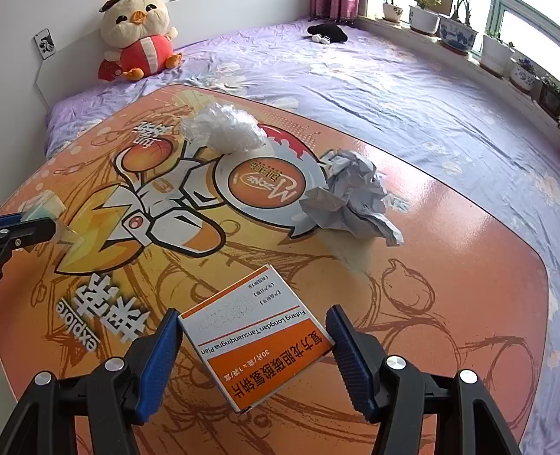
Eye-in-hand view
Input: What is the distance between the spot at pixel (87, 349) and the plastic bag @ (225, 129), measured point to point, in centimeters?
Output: 19.8
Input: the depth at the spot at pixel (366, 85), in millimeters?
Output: 902
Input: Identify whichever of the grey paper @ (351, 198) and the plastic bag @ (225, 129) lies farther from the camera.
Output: plastic bag
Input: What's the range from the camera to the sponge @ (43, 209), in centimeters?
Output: 14.1
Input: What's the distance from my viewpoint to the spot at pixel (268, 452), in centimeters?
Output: 10.0
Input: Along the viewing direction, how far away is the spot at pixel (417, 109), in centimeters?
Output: 81.9
